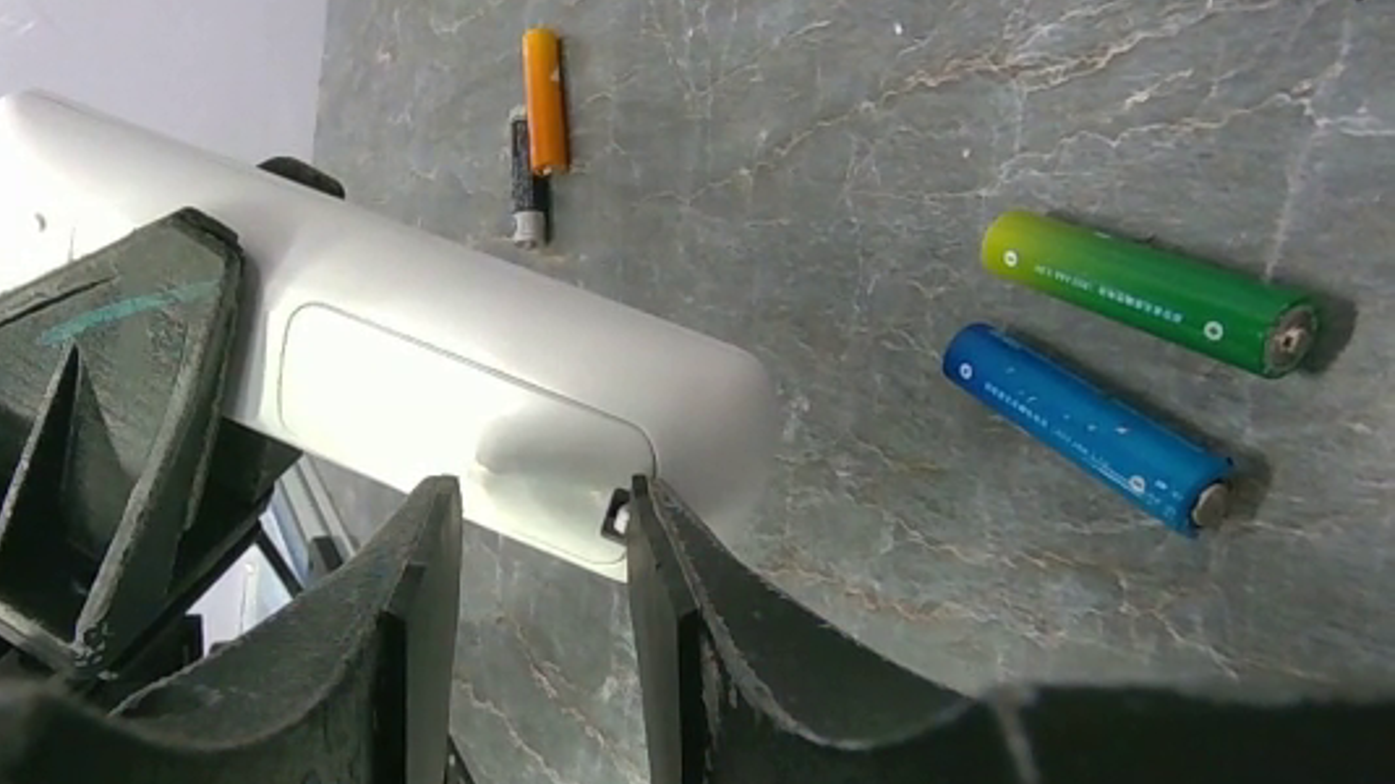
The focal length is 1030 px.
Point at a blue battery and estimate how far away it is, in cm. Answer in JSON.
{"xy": [1171, 476], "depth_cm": 12.3}
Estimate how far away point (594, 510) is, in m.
0.152
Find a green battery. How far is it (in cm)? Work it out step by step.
Location: (1213, 309)
Endpoints: (988, 235), (1310, 343)
Apparent size = √((1310 − 988)² + (343 − 235)²) = 340 px
Actual size ≈ 4.2 cm
Distance from the camera = focal length × actual size ÷ apparent size = 1030 × 4.2 ÷ 340 = 12.7 cm
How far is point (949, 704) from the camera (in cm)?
7.0
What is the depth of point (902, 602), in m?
0.174
